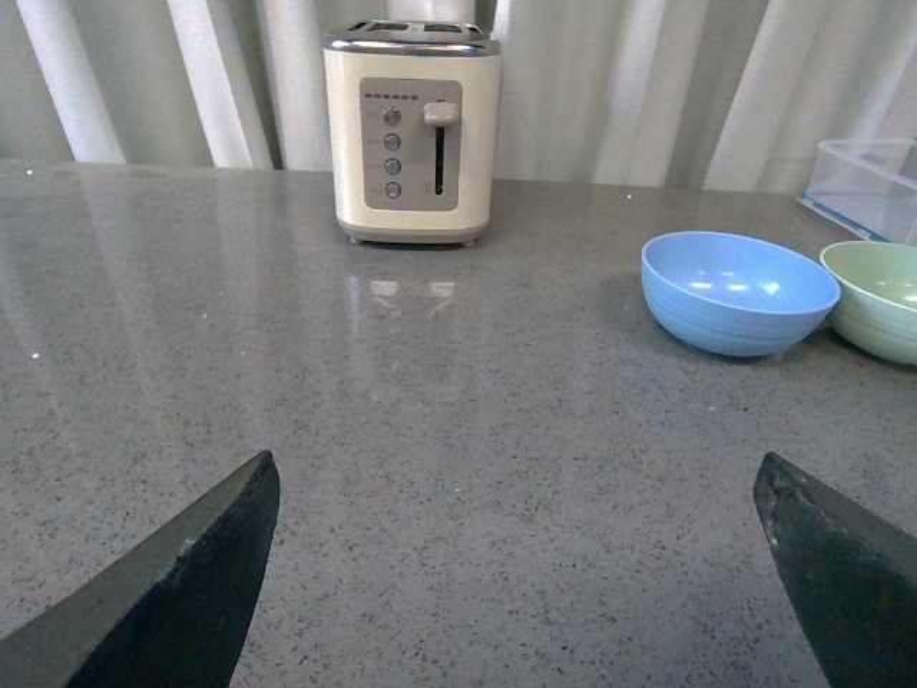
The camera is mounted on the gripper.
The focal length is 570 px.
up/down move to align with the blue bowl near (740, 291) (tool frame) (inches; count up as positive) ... -5
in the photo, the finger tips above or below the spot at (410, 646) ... above
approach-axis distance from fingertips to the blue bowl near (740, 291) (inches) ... 14
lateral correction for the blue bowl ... right
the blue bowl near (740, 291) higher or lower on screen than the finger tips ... higher
